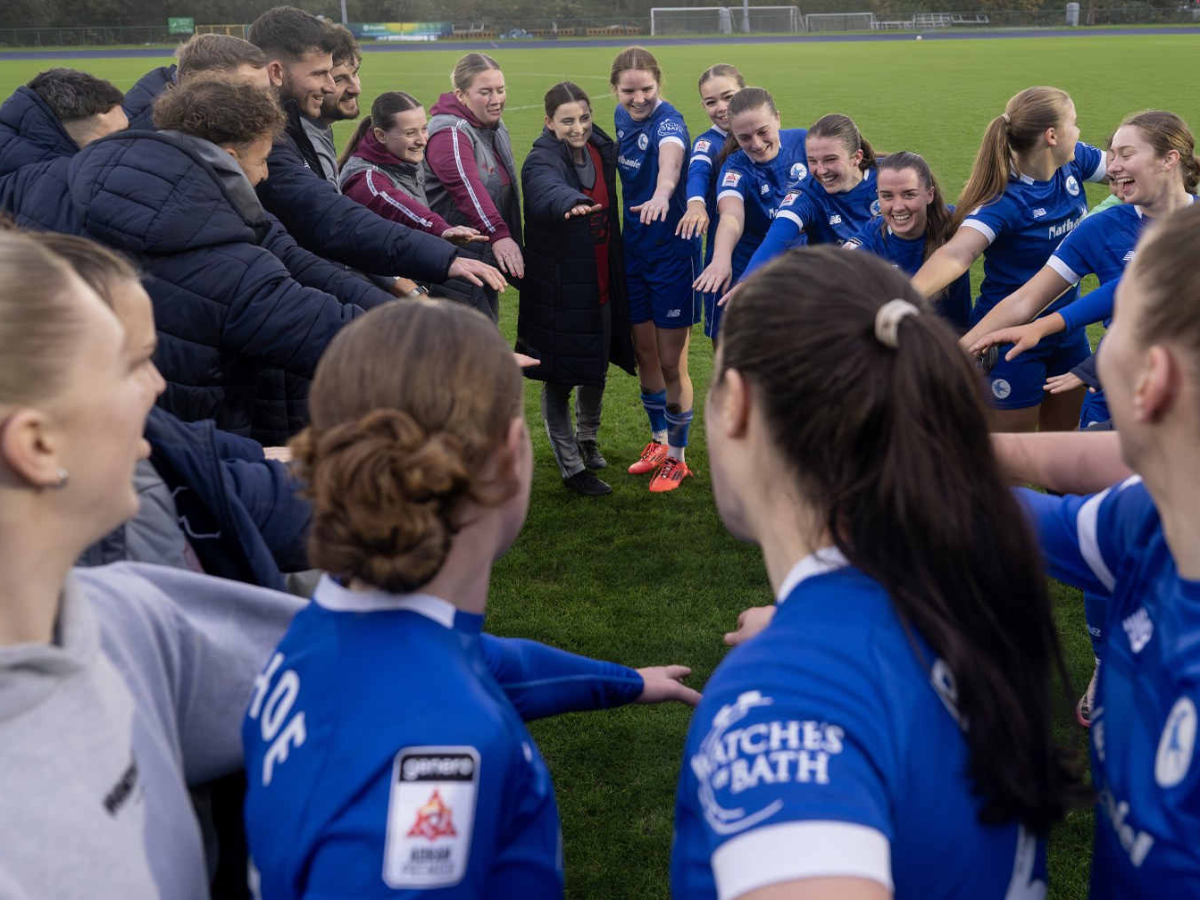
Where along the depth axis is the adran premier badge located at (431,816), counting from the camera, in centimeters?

About 88.0 cm.

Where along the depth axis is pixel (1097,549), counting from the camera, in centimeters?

About 116.7 cm.

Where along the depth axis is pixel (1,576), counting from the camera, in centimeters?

About 85.8 cm.

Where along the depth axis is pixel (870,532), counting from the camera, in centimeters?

About 89.5 cm.

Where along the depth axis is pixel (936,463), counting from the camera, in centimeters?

About 89.6 cm.

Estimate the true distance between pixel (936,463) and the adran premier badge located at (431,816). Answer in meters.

Approximately 0.446 m.

